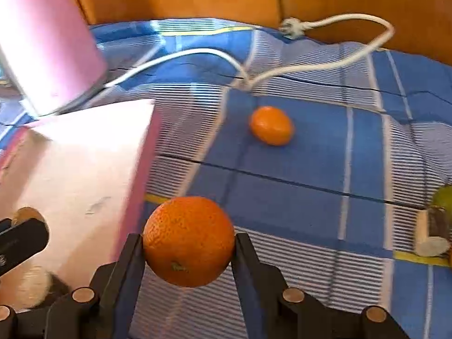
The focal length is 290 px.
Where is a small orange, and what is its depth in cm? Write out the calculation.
Pixel: (270, 125)
Edges: (252, 113), (291, 138)
Size in pixels = sqrt((291 - 252)^2 + (138 - 113)^2) = 46 px
Physical size: about 4.1 cm
Depth = focal length * physical size / size in pixels = 290 * 4.1 / 46 = 25.8 cm
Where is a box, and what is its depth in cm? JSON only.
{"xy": [100, 127], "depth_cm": 30.6}
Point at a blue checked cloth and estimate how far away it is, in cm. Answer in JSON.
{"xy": [332, 155], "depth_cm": 22.5}
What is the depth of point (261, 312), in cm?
7.2
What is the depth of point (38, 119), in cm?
37.4
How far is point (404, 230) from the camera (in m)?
0.167
